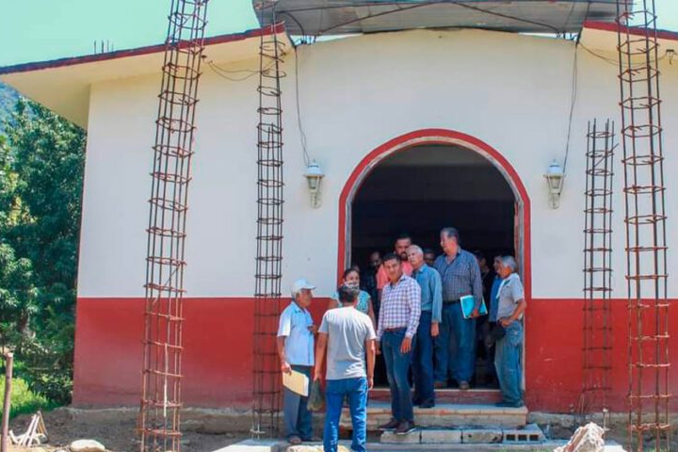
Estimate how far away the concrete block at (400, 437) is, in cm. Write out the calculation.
Endpoints: (380, 436), (421, 436)
Actual size ≈ 40.3 cm
Apparent size = 421 - 380 = 41 px
Focal length ≈ 840 px
Depth = focal length * actual size / apparent size = 840 * 40.3 / 41 = 825.7 cm
